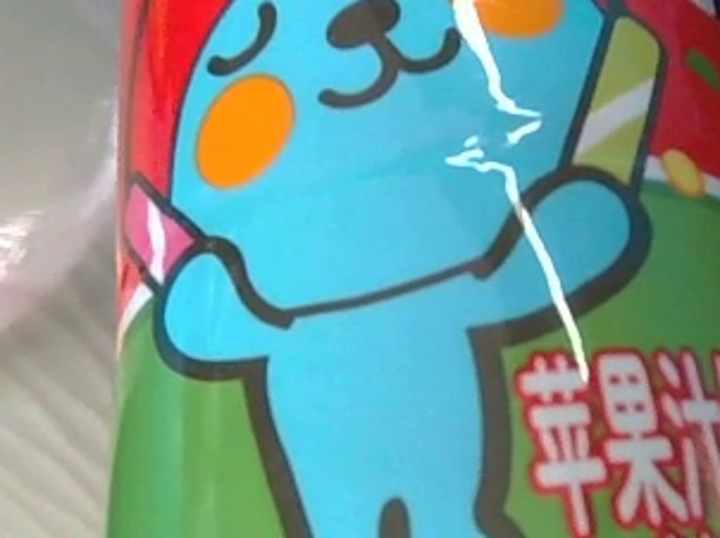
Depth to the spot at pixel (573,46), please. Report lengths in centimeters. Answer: 6.5
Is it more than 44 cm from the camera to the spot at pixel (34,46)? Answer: No.
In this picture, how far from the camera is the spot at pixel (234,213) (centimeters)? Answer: 6.4
